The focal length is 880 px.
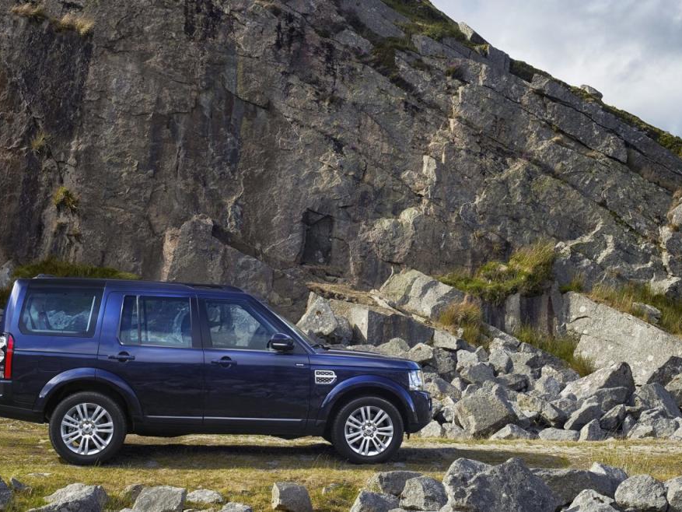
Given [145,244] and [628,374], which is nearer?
[628,374]

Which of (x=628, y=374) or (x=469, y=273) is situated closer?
(x=628, y=374)

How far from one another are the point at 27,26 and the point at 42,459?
63.8 ft

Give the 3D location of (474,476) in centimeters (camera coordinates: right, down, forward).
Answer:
(117, 193, 771)

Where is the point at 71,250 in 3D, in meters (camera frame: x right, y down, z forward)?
(-7.56, -0.14, 24.61)

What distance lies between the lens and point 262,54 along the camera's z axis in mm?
26411

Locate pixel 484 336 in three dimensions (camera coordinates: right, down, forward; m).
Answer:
(3.63, 2.03, 22.22)

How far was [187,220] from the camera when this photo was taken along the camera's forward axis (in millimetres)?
24700

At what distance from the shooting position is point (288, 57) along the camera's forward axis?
2653 cm

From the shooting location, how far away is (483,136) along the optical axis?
26710mm

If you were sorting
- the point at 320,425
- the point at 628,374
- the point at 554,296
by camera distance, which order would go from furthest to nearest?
the point at 554,296
the point at 628,374
the point at 320,425

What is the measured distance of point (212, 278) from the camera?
23897 mm

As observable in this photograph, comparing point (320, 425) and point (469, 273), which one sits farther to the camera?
point (469, 273)

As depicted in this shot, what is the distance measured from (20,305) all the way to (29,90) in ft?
58.5

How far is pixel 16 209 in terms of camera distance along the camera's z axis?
81.7 ft

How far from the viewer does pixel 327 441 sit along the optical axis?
37.0ft

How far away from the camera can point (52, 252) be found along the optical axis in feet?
81.0

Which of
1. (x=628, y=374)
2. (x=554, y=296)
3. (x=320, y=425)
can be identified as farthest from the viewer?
(x=554, y=296)

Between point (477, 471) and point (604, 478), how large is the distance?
1.55 m

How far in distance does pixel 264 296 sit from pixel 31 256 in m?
6.77

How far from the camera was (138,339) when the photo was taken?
31.2ft

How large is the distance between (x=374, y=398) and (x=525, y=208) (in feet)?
56.9

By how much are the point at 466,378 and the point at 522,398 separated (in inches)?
91.9
